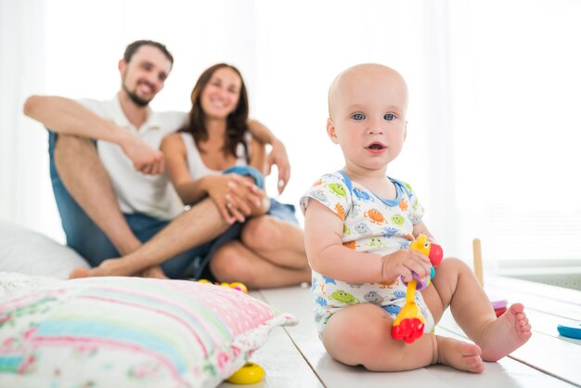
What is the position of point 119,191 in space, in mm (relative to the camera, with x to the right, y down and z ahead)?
(-723, -10, 2332)

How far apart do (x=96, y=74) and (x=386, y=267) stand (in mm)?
2711

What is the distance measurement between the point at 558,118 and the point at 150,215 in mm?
2349

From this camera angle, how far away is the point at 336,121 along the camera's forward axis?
3.48 ft

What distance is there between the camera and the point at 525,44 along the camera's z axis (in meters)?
3.31

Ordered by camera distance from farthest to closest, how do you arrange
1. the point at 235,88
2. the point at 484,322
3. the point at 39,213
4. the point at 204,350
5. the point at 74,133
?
1. the point at 39,213
2. the point at 235,88
3. the point at 74,133
4. the point at 484,322
5. the point at 204,350

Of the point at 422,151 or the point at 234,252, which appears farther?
the point at 422,151

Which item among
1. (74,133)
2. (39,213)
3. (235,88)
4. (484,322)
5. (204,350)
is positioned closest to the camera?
(204,350)

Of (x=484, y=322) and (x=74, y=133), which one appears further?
(x=74, y=133)

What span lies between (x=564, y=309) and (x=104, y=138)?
1.59 metres

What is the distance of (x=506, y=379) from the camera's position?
0.87 metres

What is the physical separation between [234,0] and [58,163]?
1655 millimetres

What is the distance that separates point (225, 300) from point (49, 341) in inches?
10.6

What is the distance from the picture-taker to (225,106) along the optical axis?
2.44m

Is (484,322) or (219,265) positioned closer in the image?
(484,322)

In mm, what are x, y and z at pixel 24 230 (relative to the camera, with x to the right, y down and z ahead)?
(-1020, 141, 2117)

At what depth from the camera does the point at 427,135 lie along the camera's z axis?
3412 millimetres

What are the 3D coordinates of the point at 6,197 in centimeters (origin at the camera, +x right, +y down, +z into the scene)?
(-159, 2, 308)

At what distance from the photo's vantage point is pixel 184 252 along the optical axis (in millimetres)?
2117

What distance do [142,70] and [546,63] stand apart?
91.6 inches

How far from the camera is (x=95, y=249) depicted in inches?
86.1

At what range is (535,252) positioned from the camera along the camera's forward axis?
10.7 ft

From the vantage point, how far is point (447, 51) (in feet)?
11.2
